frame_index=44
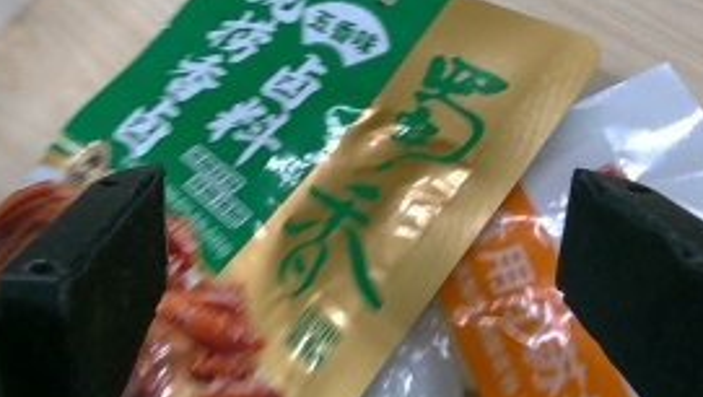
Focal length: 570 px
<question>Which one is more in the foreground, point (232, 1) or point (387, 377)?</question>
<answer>point (387, 377)</answer>
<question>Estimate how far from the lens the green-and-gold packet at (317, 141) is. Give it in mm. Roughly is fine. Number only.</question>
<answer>193</answer>
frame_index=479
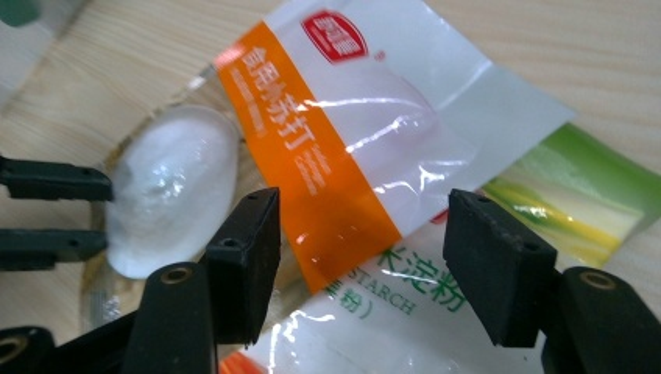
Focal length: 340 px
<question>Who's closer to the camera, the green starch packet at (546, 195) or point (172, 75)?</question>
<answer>green starch packet at (546, 195)</answer>
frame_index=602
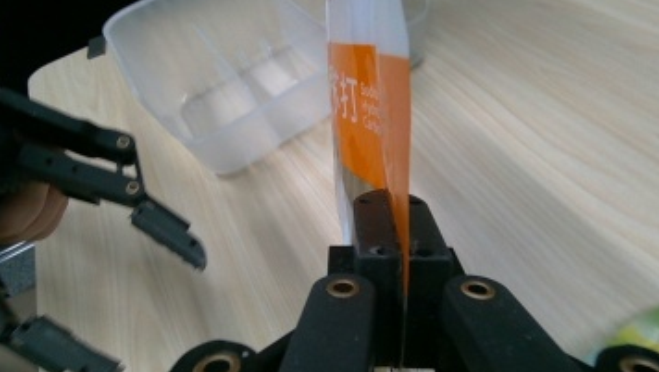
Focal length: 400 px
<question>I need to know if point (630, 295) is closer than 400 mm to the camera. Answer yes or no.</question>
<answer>yes</answer>
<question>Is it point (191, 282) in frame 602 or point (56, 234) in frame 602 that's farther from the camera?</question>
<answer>point (56, 234) in frame 602</answer>
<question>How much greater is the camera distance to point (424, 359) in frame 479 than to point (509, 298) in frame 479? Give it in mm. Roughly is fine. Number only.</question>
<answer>41</answer>
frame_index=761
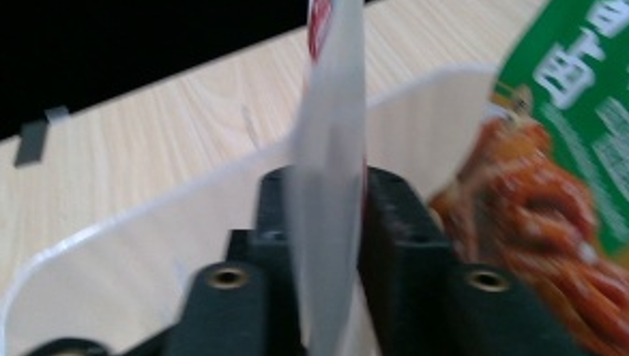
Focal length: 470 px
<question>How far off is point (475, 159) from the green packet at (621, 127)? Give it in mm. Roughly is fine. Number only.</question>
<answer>87</answer>
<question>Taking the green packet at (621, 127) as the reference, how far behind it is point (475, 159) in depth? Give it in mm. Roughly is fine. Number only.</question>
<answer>85</answer>
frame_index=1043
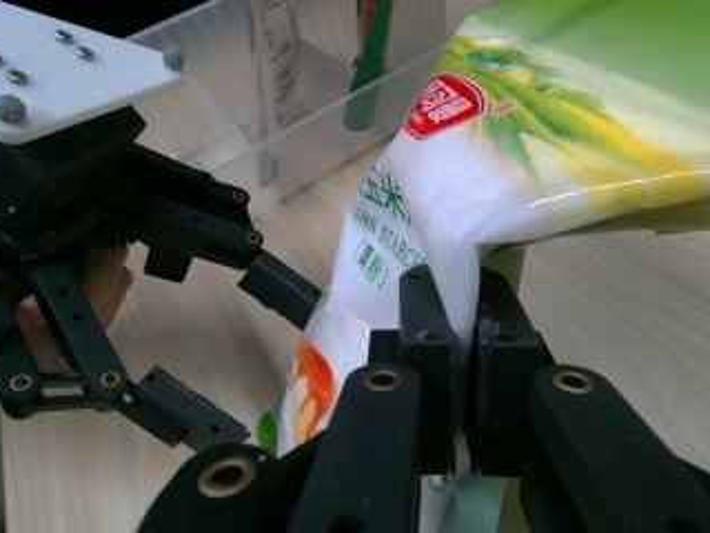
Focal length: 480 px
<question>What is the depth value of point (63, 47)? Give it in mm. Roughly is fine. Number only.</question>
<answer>150</answer>
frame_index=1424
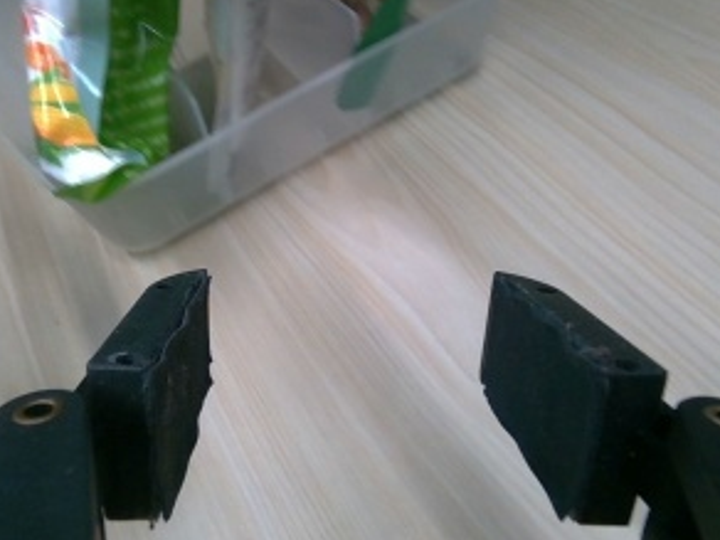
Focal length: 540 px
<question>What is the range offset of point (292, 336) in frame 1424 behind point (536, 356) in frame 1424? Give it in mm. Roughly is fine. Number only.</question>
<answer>128</answer>
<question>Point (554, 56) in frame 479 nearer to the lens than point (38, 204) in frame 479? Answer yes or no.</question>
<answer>yes</answer>
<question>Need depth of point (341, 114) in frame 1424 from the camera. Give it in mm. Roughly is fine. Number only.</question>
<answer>252</answer>
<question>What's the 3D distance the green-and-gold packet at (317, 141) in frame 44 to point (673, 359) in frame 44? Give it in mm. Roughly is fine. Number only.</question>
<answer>133</answer>
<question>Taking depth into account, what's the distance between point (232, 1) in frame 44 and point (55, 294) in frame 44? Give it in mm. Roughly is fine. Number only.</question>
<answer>189</answer>
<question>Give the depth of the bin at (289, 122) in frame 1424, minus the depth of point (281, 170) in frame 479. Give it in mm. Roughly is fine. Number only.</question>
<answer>90</answer>
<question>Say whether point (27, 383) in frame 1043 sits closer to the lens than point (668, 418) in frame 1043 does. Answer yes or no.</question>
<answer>yes</answer>
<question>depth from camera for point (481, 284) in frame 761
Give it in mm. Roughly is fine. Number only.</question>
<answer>71</answer>
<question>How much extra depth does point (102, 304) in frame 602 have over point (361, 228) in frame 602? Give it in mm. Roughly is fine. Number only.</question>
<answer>190</answer>
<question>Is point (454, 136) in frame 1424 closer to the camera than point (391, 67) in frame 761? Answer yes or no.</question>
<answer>yes</answer>
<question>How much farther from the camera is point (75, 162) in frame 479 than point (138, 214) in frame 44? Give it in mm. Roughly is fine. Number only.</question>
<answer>144</answer>
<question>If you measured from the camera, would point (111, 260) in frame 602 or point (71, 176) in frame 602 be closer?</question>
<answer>point (71, 176) in frame 602</answer>
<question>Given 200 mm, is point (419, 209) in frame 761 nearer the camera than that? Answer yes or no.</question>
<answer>yes</answer>
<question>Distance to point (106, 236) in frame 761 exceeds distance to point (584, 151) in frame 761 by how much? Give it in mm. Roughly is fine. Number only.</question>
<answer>35</answer>
